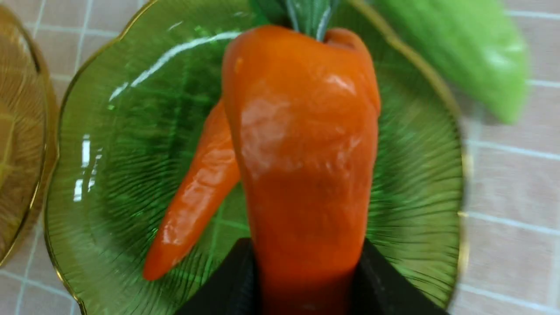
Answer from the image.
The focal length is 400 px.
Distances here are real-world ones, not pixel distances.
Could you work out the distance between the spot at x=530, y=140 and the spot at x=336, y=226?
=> 14.5 cm.
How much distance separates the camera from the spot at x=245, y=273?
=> 9.3 cm.
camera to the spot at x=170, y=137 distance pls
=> 23.4 cm.
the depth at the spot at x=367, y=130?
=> 8.0 cm.
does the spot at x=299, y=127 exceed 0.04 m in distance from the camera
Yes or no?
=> Yes.
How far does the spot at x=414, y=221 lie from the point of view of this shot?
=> 19.1 cm.
